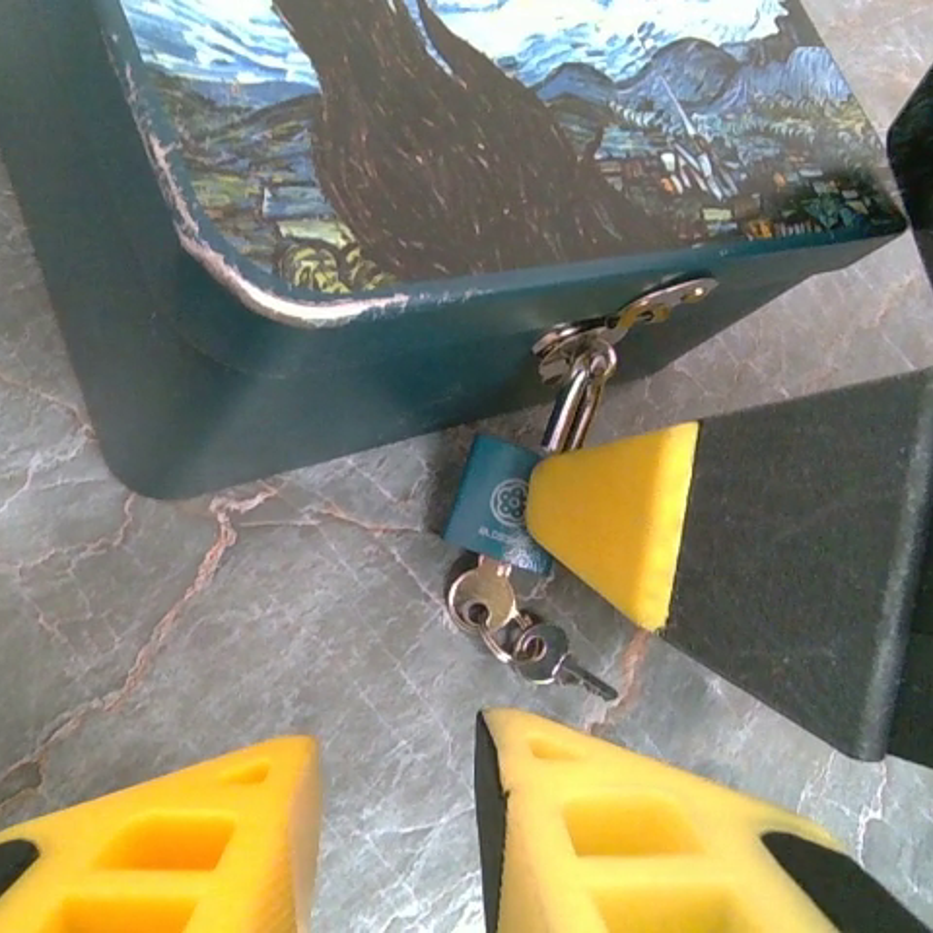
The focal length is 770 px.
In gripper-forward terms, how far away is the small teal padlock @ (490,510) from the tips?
~0.072 m.
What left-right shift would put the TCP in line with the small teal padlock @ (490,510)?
Right 0.019 m.
